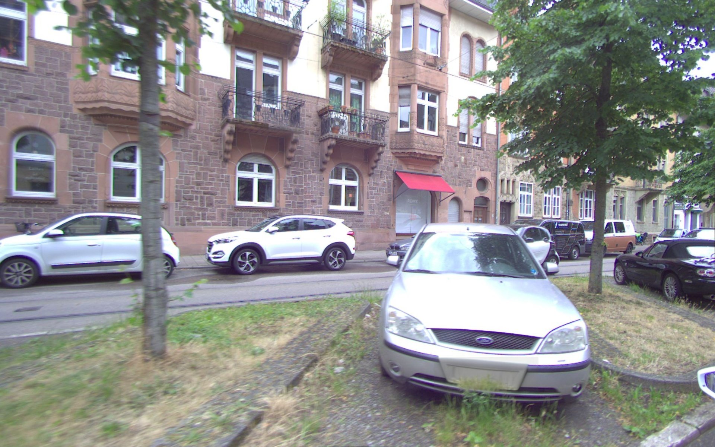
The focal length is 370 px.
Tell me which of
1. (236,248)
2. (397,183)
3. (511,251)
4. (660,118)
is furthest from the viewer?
(397,183)

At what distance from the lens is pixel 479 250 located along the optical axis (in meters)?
5.02

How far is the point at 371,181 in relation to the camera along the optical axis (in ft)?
55.9

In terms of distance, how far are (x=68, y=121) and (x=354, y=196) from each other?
34.5ft

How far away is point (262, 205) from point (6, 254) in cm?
783

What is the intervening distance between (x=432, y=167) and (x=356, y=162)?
14.8 ft

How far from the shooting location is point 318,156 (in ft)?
50.9

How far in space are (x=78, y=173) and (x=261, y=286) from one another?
26.9 ft

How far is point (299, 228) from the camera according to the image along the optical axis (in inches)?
423

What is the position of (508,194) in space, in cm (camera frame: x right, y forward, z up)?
(890, 2199, 184)

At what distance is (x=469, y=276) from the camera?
11.3ft

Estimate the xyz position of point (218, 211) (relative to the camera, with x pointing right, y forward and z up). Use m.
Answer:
(-5.27, 13.64, 0.53)

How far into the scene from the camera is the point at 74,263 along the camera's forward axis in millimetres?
7869

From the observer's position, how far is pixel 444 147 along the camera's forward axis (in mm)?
19243

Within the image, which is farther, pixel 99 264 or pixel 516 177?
pixel 516 177

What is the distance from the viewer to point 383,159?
56.8 feet

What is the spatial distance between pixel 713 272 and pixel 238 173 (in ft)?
45.3

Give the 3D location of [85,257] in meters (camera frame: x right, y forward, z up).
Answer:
(-6.00, 8.00, -0.66)

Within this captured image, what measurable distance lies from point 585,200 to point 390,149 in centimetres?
1696

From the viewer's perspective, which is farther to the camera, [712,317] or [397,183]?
[397,183]

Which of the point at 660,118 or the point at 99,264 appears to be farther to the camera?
the point at 99,264

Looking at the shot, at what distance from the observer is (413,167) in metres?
18.3

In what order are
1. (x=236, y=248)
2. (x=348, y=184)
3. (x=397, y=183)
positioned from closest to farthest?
(x=236, y=248)
(x=397, y=183)
(x=348, y=184)
